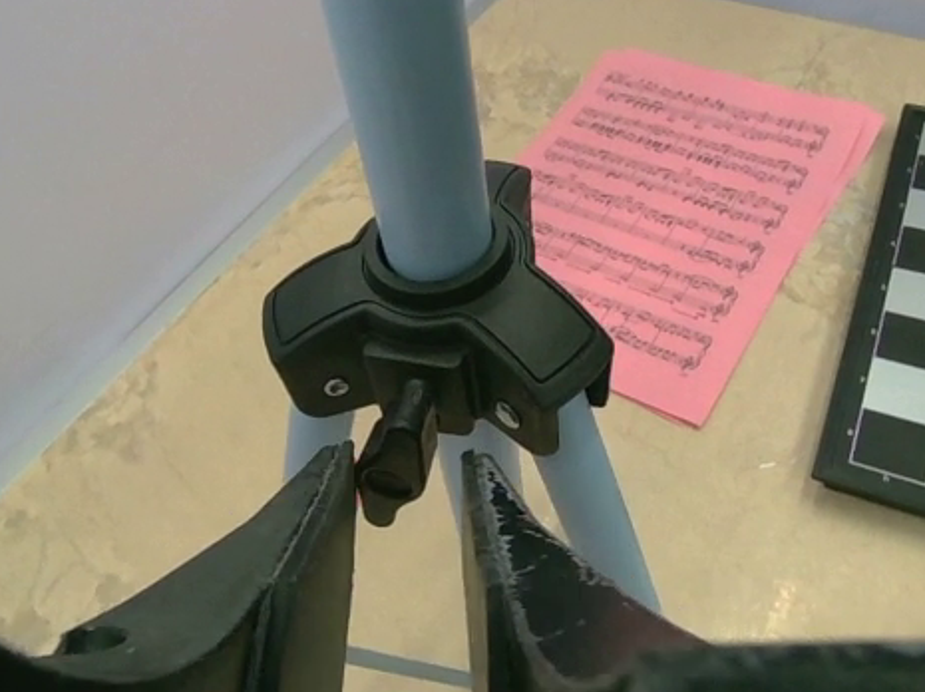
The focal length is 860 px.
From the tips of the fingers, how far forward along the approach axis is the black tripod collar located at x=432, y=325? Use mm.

8 mm.

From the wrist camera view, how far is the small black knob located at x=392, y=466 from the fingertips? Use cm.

1.8 cm.

